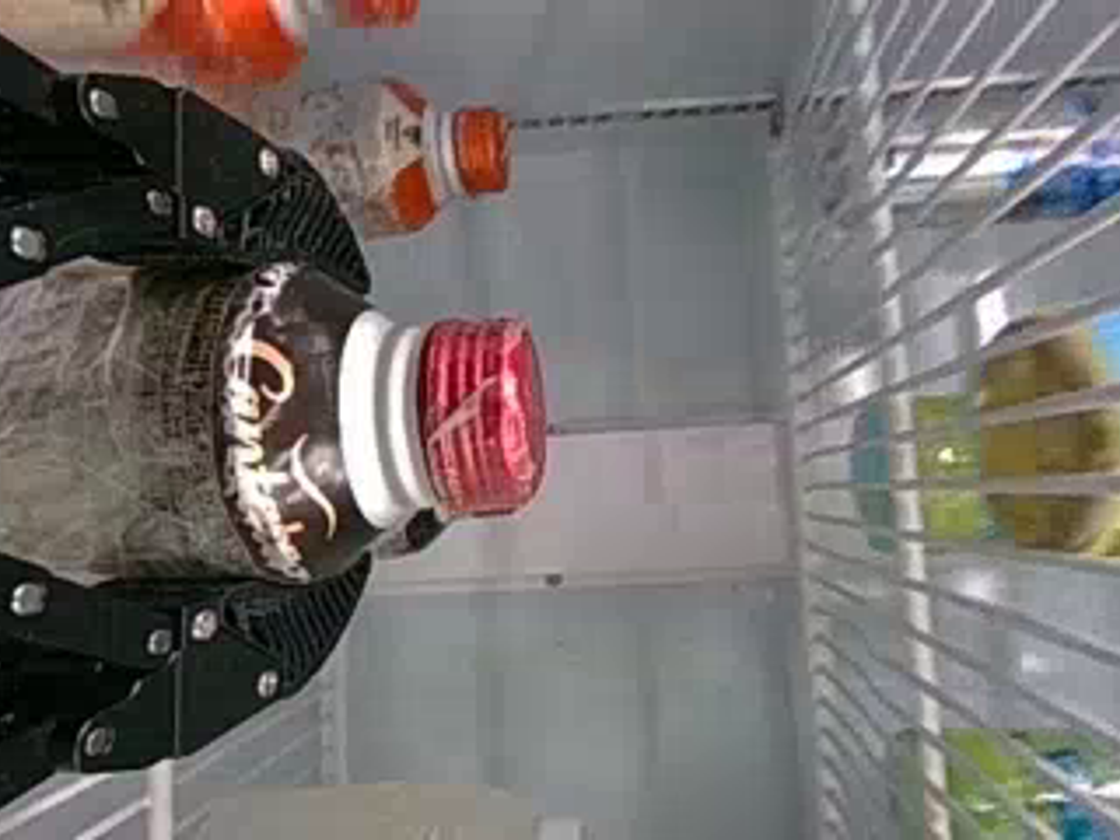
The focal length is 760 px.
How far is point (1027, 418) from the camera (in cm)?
17.5
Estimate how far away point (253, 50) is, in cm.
19.5
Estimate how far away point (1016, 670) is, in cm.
45.7
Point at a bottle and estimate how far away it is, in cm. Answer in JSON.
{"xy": [232, 428], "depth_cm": 13.2}
